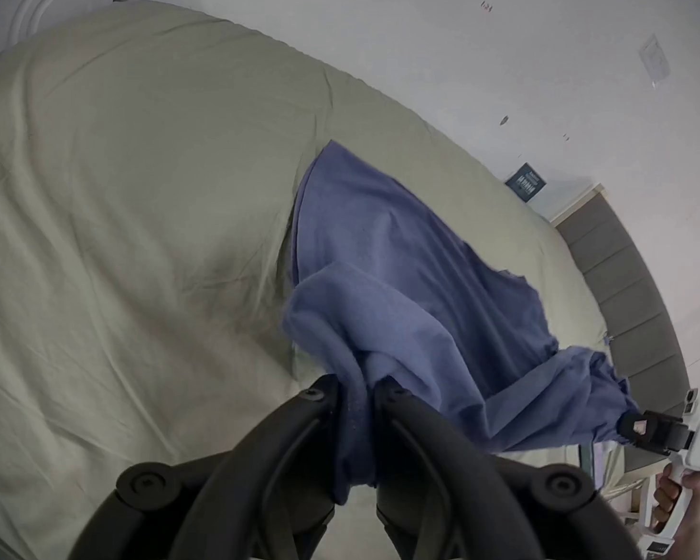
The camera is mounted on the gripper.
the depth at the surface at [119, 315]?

16 centimetres

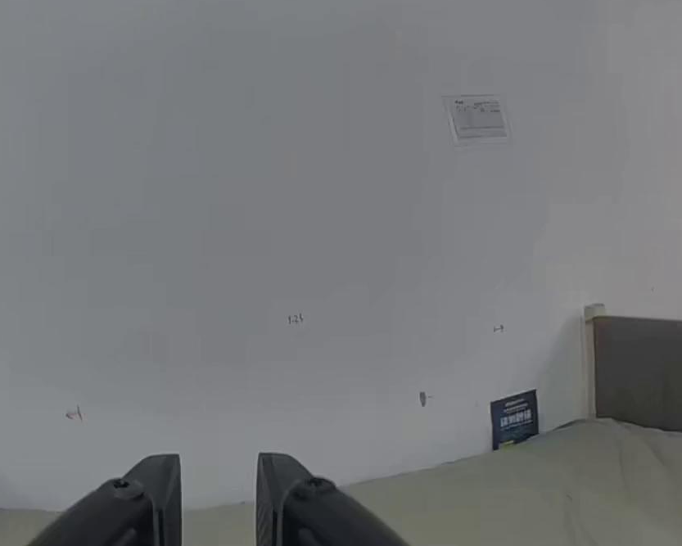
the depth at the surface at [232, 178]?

122 centimetres

